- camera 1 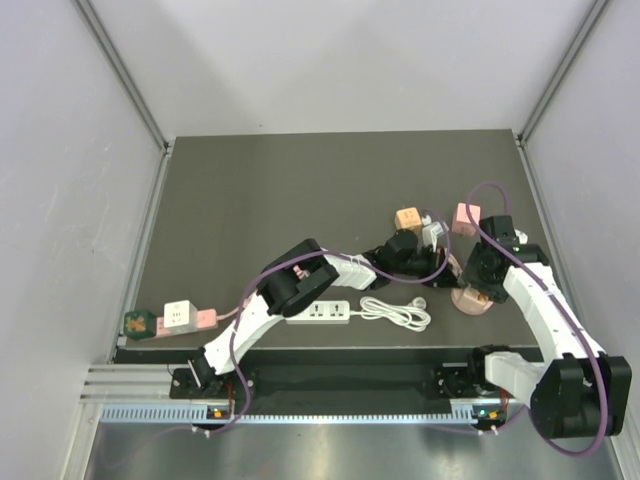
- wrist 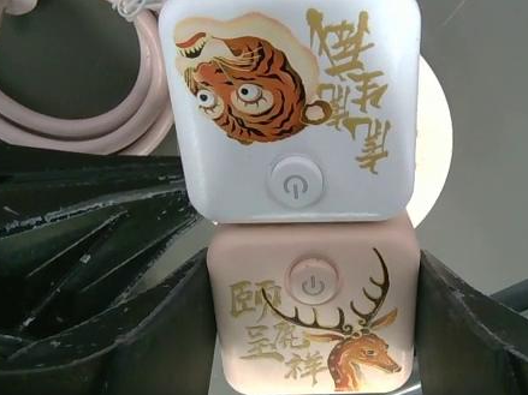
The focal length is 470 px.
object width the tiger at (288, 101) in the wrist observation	0.03m.
